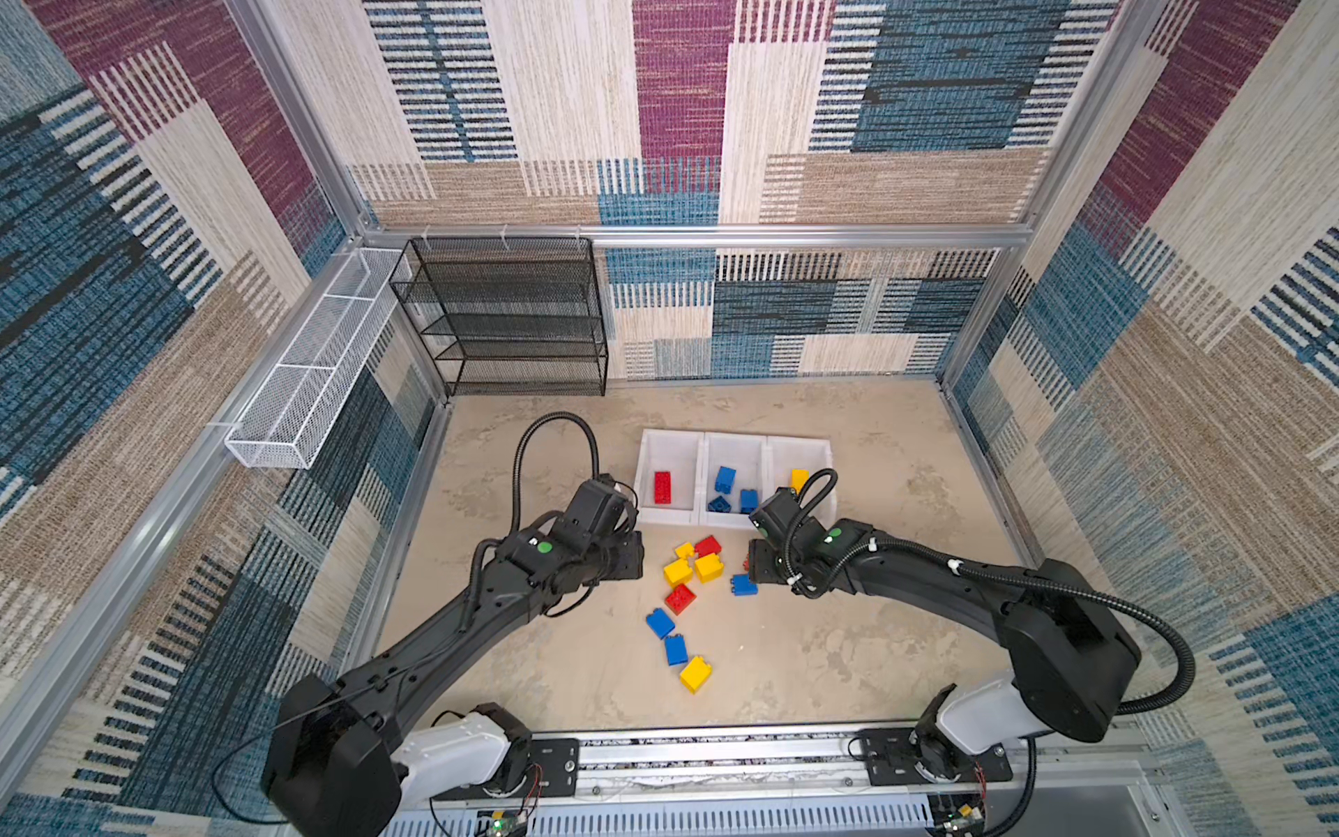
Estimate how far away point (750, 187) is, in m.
0.912
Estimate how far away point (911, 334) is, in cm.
117.7
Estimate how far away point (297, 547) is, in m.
0.793
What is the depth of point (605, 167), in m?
0.878
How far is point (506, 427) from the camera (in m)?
1.157
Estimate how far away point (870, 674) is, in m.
0.830
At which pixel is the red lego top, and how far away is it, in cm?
(709, 546), 95.7 cm
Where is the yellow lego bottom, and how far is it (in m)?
(697, 673), 0.810 m
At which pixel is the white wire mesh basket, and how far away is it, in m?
(289, 424), 0.712 m
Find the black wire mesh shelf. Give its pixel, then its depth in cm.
(491, 317), 111.3 cm
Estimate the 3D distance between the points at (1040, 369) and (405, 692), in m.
1.077
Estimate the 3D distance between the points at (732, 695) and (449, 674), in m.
0.481
